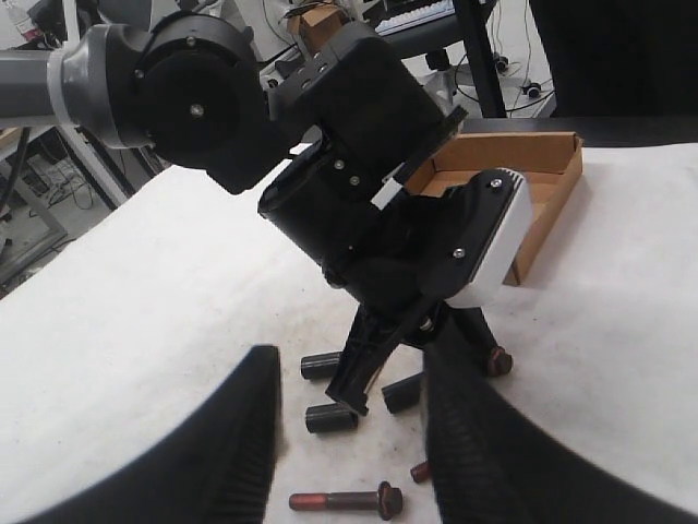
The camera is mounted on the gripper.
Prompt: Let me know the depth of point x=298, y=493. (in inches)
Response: 13.8 inches

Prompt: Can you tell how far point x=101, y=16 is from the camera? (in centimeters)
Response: 206.8 centimeters

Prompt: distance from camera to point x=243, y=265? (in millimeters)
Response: 582 millimeters

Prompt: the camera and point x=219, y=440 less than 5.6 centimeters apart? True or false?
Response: False

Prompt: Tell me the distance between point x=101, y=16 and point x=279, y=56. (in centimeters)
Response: 168.1 centimeters

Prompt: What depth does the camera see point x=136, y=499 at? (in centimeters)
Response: 6.4 centimeters

